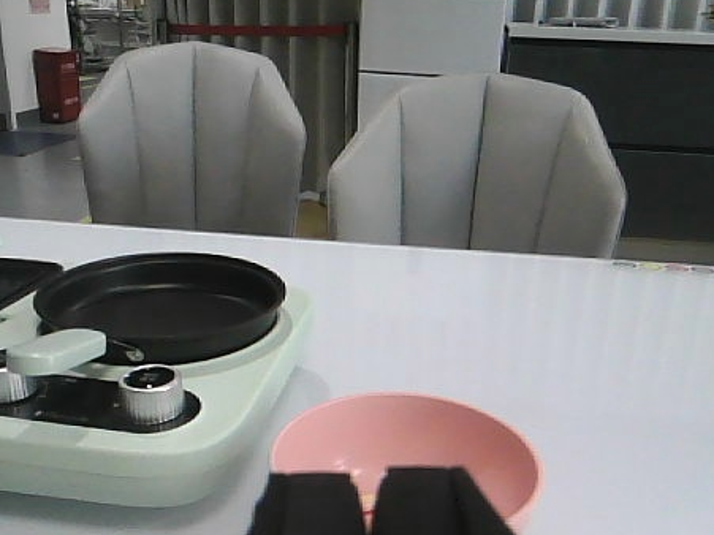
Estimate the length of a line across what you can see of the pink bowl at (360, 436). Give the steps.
Actual size ≈ 13.2 cm
Edge pixels: (273, 448), (540, 462)
Size in pixels = sqrt((540 - 273)^2 + (462 - 448)^2) = 267 px
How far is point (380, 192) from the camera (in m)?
1.310
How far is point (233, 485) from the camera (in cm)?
45.3
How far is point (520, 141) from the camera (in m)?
1.303
